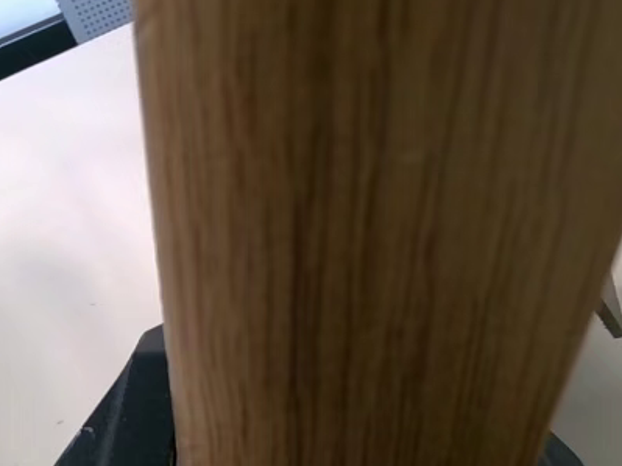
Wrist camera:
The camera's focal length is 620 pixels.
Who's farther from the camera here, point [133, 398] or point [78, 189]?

point [78, 189]

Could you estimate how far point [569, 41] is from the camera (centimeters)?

4.2

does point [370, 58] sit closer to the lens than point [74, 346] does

yes

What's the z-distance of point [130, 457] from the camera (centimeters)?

5.8

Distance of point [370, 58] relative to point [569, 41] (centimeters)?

1.3

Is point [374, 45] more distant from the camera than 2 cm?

yes

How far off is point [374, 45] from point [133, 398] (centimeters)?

4.6

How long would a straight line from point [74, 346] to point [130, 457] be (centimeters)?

18.7

